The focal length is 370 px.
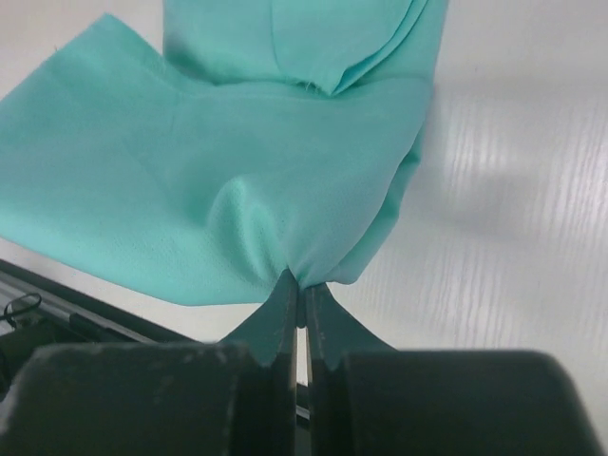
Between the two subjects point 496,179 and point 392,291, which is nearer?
point 496,179

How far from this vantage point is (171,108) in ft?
0.85

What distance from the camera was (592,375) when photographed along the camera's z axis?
212 millimetres

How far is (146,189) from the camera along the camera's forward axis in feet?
0.66

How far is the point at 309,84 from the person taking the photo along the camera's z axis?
0.24 metres

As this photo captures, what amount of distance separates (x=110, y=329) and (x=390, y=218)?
0.35 metres

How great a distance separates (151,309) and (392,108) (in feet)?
1.00

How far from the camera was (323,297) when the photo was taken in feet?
0.36

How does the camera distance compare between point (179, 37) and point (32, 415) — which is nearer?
point (32, 415)

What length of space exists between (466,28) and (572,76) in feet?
0.20

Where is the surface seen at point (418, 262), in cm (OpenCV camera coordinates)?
(7.6, 2.4, 24.7)

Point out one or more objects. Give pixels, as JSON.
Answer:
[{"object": "teal cloth", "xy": [228, 190]}]

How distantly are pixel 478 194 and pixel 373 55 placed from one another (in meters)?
0.10

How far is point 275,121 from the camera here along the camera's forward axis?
0.24 m

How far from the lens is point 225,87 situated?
10.54 inches

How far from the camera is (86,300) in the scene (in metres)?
0.44

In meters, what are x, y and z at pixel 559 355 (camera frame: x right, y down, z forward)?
(0.151, 0.076, 0.218)
